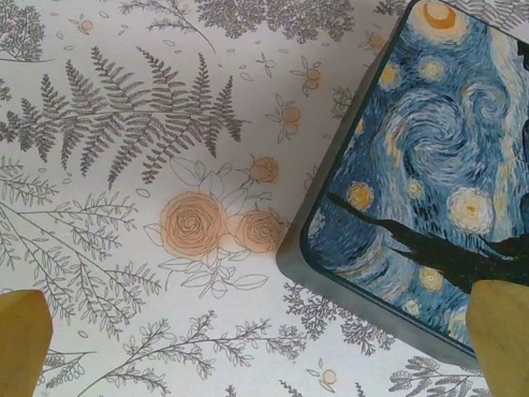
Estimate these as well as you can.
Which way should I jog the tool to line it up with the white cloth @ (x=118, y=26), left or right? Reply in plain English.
My answer: left.
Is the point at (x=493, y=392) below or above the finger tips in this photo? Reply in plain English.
In the photo, the point at (x=493, y=392) is below the finger tips.
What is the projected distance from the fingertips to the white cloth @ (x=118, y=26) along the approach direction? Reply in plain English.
Still 9.3 inches.
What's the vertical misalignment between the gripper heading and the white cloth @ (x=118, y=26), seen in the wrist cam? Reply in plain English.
1.0 inches up in the tool frame.
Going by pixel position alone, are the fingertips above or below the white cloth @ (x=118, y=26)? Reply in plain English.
The fingertips appear below the white cloth @ (x=118, y=26) in the image.
